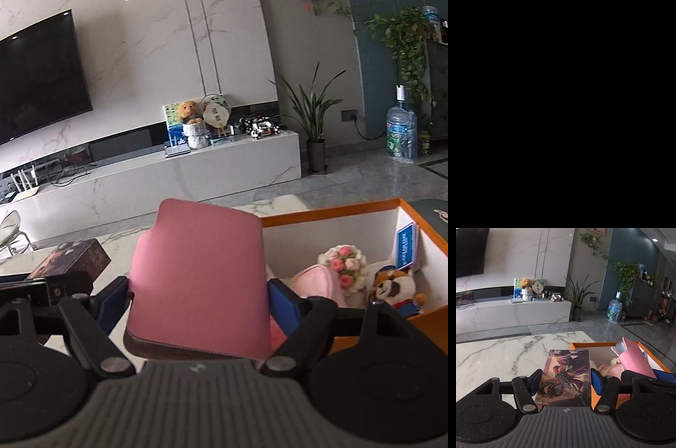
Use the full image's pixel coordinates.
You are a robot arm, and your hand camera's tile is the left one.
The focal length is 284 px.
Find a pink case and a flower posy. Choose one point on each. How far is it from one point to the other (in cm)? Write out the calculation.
Pink case: at (200, 282), depth ≈ 12.6 cm
Flower posy: at (348, 263), depth ≈ 29.5 cm
Offset across the image ≈ 17.5 cm
Depth offset = 29.5 − 12.6 = 16.9 cm
Total distance = √(offset across the image² + depth offset²) = √(17.5² + 16.9²) = 24.3 cm
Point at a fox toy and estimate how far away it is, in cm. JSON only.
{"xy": [395, 285], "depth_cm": 26.4}
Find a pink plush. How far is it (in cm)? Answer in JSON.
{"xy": [314, 285], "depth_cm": 27.4}
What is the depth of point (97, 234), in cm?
159.7
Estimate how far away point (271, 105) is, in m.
1.767
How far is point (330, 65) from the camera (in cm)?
169.1
